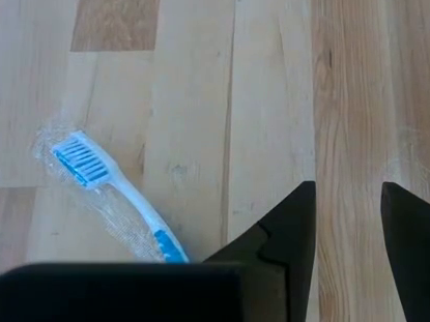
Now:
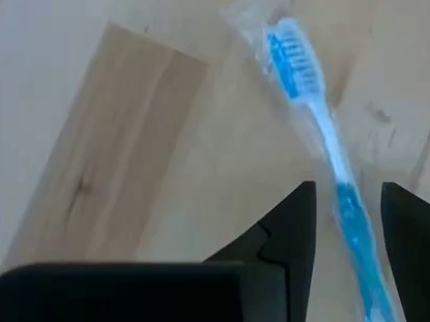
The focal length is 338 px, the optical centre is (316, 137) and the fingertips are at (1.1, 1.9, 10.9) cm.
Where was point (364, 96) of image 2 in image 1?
[161, 160]
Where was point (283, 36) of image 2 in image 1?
[67, 147]
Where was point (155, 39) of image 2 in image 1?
out of view
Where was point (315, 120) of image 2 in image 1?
[123, 193]
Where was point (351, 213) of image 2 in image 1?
[170, 254]
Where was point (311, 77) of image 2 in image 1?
[100, 164]
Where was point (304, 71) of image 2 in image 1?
[91, 163]
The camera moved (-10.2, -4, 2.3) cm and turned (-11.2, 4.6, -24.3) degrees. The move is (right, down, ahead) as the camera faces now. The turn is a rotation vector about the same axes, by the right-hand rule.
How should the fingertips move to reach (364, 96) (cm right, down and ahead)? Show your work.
Same point in image 1: (161, 160)
Lens distortion: small
Corrected for the turn = (161, 160) rotated by (11.2, -4.6, 24.3) degrees = (142, 19)
Parallax in x = 142 - 364 = -222 px
Pixels from centre = 142 - 316 = -174 px
Depth = (focal length * move right - pixels from centre * move ahead) / parallax = (338 * (-10.2) - (-174) * 2.3) / (-222) = (-3447.6 - (-400.2)) / (-222) = -3047.4 / (-222) = 13.7 cm
Right of the camera = (x - centre x) * depth / focal length = (364 - 316) * 13.7 / 338 = 1.9 cm
Down from the camera = (y - centre y) * depth / focal length = (96 - 137) * 13.7 / 338 = -1.7 cm
Offset = (right, down, depth) - fingertips = (1.9, -1.7, 13.7) - (1.1, 1.9, 10.9) = (0.8, -3.6, 2.8) cm
Would closing now pinch that exact spot? no
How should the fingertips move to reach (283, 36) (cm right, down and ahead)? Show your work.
Same point in image 1: (67, 147)
Lens distortion: small
Corrected for the turn = (67, 147) rotated by (11.2, -4.6, 24.3) degrees = (45, -42)
Parallax in x = 45 - 283 = -238 px
Pixels from centre = 45 - 316 = -271 px
Depth = (focal length * move right - pixels from centre * move ahead) / parallax = (338 * (-10.2) - (-271) * 2.3) / (-238) = (-3447.6 - (-623.3)) / (-238) = -2824.3 / (-238) = 11.9 cm
Right of the camera = (x - centre x) * depth / focal length = (283 - 316) * 11.9 / 338 = -1.2 cm
Down from the camera = (y - centre y) * depth / focal length = (36 - 137) * 11.9 / 338 = -3.6 cm
Offset = (right, down, depth) - fingertips = (-1.2, -3.6, 11.9) - (1.1, 1.9, 10.9) = (-2.3, -5.5, 1.0) cm
Would closing now pinch that exact spot? no
